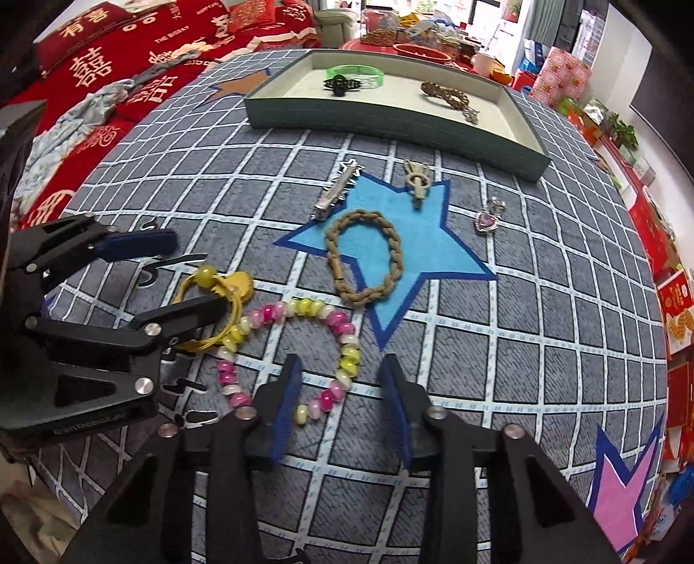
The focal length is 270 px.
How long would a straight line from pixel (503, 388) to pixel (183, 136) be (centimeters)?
Approx. 37.2 centimeters
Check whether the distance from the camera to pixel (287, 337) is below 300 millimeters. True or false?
True
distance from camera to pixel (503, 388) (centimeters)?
Approx. 12.1 centimeters
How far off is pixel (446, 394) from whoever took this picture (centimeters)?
Approx. 12.2 centimeters
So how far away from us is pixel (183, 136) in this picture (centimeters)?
Approx. 22.7 centimeters
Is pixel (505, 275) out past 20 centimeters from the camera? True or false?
False
